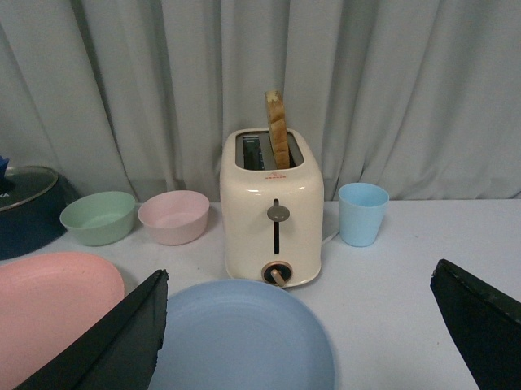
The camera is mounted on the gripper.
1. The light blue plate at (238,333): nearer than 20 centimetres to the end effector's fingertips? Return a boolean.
false
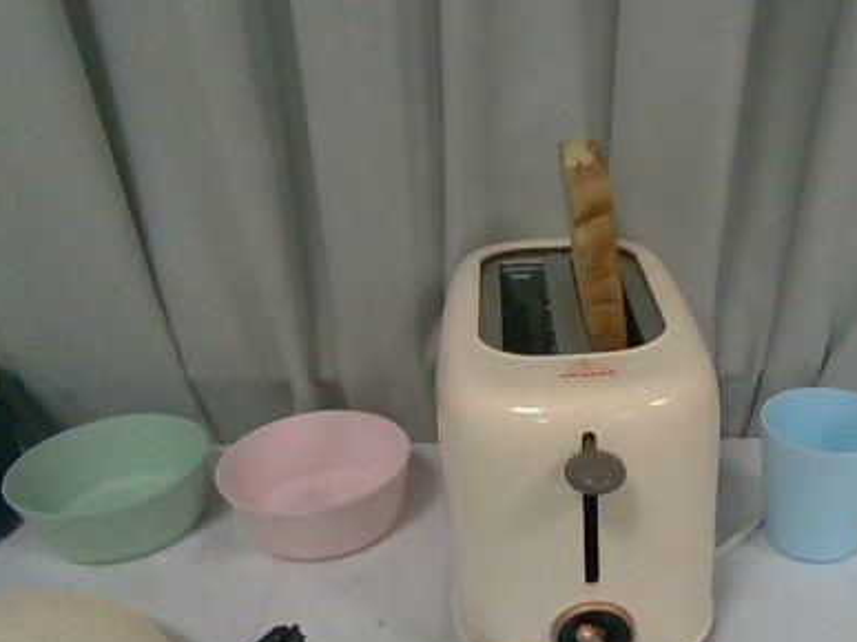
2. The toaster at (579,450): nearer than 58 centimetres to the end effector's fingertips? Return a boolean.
true
